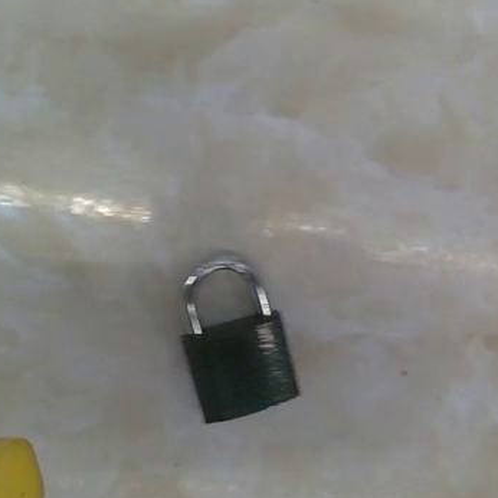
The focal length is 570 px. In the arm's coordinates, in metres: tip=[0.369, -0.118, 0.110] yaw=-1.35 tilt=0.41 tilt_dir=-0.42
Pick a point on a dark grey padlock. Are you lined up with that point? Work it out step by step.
Dark grey padlock: at (238, 359)
Going straight down, the gripper lands at: (252, 342)
Offset right in the image ≈ -0.005 m
Offset up in the image ≈ -0.004 m
Image right, in the arm's axes = (cos(yaw), sin(yaw)) = (cos(-1.35), sin(-1.35)) = (0.219, -0.976)
Image up, in the arm's axes = (-sin(yaw), cos(yaw)) = (0.976, 0.219)
Move = offset right · image right + offset up · image up = -0.005 · (0.219, -0.976) + (-0.004) · (0.976, 0.219) = (-0.005, 0.004) m
Target = tip + move = (0.369, -0.118) + (-0.005, 0.004) = (0.364, -0.114) m
Distance to move = √((-0.005)² + 0.004²) = 0.006 m
Lined up (within 0.02 m)? 0.006 < 0.02, so yes
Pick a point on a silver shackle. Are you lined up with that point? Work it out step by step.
Silver shackle: at (226, 261)
Going straight down, the gripper lands at: (252, 342)
Offset right in the image ≈ -0.007 m
Offset up in the image ≈ 0.024 m
Image right, in the arm's axes = (cos(yaw), sin(yaw)) = (cos(-1.35), sin(-1.35)) = (0.219, -0.976)
Image up, in the arm's axes = (-sin(yaw), cos(yaw)) = (0.976, 0.219)
Move = offset right · image right + offset up · image up = -0.007 · (0.219, -0.976) + 0.024 · (0.976, 0.219) = (0.022, 0.012) m
Target = tip + move = (0.369, -0.118) + (0.022, 0.012) = (0.391, -0.106) m
Distance to move = √(0.022² + 0.012²) = 0.025 m
Lined up (within 0.02 m)? 0.025 ≥ 0.02, so no
